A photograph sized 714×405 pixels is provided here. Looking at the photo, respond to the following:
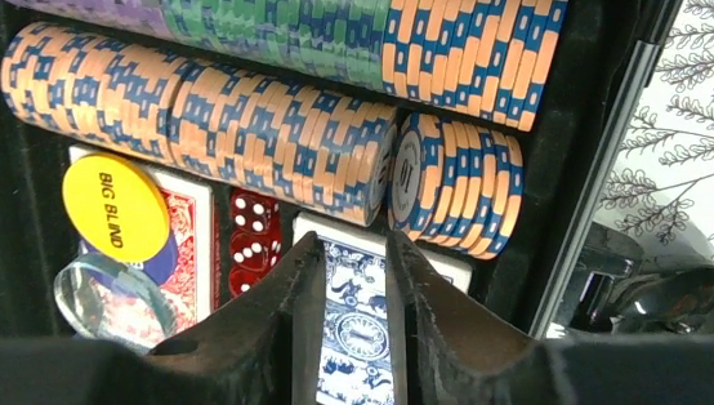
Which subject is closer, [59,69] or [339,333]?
[59,69]

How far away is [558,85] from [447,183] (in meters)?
0.040

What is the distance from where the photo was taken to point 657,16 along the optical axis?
114mm

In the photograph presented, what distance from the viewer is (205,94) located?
17.3 cm

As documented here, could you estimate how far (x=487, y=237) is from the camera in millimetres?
159

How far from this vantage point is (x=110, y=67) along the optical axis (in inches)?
7.13

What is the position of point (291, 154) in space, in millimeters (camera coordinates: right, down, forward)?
(-19, -15, 166)

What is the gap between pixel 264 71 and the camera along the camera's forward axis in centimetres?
18.0

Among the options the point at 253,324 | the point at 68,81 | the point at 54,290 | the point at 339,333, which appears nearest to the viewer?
the point at 253,324

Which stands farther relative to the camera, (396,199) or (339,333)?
(339,333)

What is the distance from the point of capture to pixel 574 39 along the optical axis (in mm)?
130

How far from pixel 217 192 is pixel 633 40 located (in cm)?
15.1

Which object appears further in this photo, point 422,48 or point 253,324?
point 422,48

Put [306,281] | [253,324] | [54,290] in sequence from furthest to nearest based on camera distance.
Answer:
[54,290] → [306,281] → [253,324]

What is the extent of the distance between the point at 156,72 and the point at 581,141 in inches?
5.13

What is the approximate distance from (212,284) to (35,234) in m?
0.077

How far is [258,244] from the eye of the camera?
216 mm

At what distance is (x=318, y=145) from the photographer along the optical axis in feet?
0.537

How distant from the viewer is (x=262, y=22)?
0.149 metres

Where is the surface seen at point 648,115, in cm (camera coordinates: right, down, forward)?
(9.1, -2.7, 17.2)

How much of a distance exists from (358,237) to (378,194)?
0.088ft

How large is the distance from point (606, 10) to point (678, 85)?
0.185 ft

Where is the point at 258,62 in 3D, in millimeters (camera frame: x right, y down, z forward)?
(-32, -45, 176)
